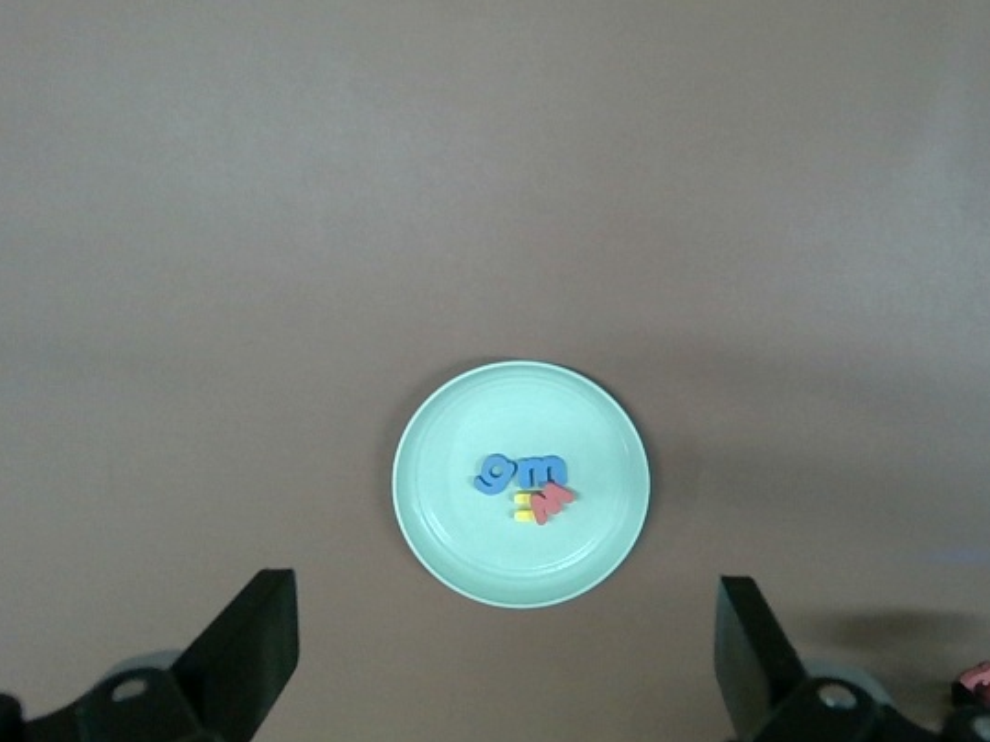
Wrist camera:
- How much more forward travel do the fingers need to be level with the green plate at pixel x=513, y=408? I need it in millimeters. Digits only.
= 401
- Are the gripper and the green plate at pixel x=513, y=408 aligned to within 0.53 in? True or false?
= False.
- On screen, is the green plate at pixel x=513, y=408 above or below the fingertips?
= Above.
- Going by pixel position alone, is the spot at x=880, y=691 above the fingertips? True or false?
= False.
